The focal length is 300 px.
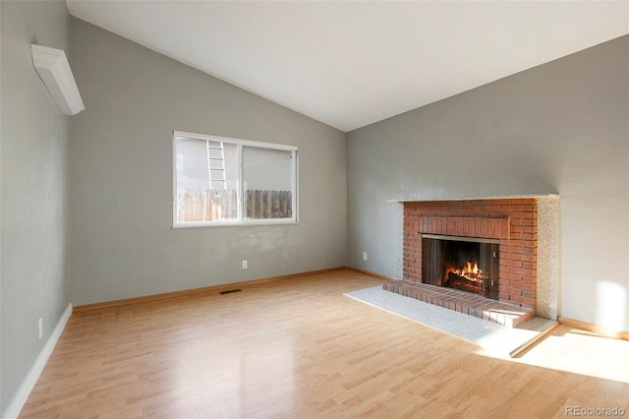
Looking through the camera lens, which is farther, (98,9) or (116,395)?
(98,9)

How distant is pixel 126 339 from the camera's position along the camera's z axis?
2.58 m

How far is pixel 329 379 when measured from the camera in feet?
6.35

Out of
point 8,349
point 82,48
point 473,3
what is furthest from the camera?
point 82,48

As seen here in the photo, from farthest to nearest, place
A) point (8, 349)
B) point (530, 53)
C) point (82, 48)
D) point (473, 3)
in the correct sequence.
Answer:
point (82, 48) → point (530, 53) → point (473, 3) → point (8, 349)

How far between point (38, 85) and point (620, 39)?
4.59 m

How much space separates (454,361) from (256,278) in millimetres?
2983

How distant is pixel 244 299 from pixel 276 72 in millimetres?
2883

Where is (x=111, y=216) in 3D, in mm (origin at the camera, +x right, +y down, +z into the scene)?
(-2371, 86, 3455)

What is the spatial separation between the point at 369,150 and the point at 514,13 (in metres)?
2.75

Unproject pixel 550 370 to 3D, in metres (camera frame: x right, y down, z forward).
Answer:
(1.63, 1.10, 2.03)

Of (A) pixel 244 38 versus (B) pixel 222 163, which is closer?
(A) pixel 244 38

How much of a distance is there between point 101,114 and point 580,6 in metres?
4.60

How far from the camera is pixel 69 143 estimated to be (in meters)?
3.22

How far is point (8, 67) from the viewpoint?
1.61m

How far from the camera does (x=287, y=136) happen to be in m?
4.79

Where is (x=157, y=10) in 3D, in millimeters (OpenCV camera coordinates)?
(-1552, -1970, 2928)

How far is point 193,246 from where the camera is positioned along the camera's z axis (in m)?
3.95

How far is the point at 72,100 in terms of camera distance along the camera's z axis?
103 inches

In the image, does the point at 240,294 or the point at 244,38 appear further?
the point at 240,294

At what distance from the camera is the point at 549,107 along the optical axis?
2887mm

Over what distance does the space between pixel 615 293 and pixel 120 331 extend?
440 cm

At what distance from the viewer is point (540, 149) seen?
296 centimetres
